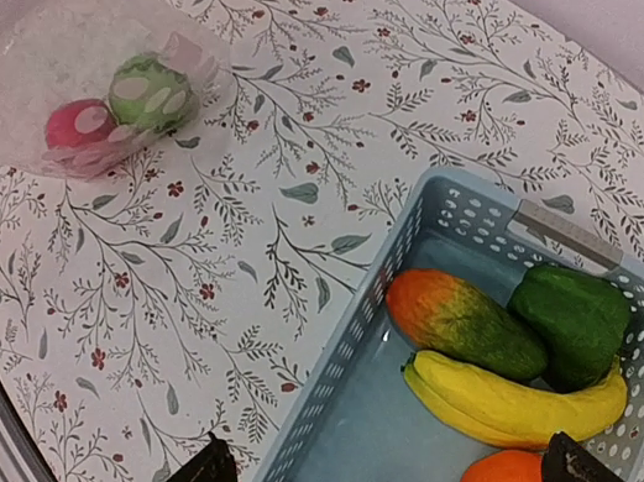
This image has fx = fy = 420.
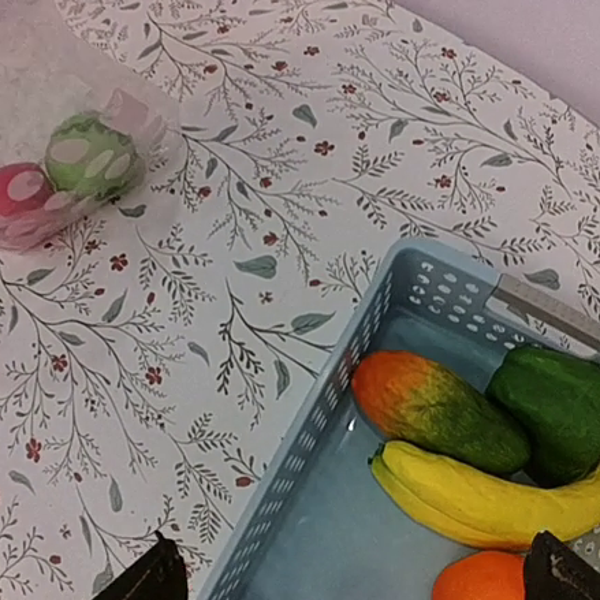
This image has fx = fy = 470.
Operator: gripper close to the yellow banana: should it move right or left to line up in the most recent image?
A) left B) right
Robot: B
